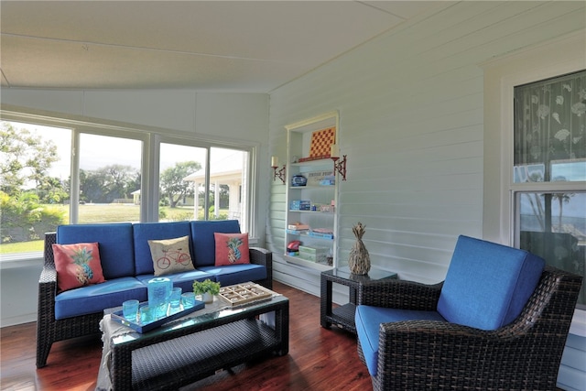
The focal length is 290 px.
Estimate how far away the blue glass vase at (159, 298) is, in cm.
195.2
